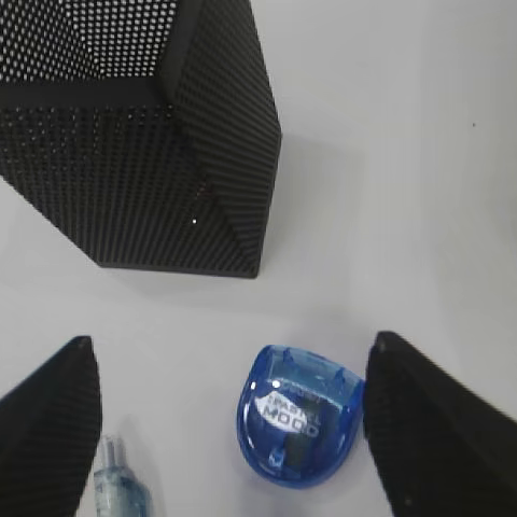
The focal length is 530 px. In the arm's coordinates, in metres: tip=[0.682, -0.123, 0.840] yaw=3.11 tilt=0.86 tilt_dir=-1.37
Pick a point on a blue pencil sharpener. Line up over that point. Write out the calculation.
Blue pencil sharpener: at (302, 430)
Going straight down, the gripper lands at: (270, 382)
Error right in the picture ≈ 0.010 m
Error up in the picture ≈ -0.015 m
Picture right, in the arm's axes = (cos(yaw), sin(yaw)) = (cos(3.11), sin(3.11)) = (-1.000, 0.032)
Picture up, in the arm's axes = (-sin(yaw), cos(yaw)) = (-0.032, -1.000)
Move = error right × picture right + error up × picture up = 0.010 × (-1.000, 0.032) + (-0.015) × (-0.032, -1.000) = (-0.010, 0.015) m
Goal = tip + move = (0.682, -0.123) + (-0.010, 0.015) = (0.672, -0.108) m
Distance to move = √((-0.010)² + 0.015²) = 0.018 m
Lined up to begin with (within 0.02 m)? 0.018 < 0.02, so yes
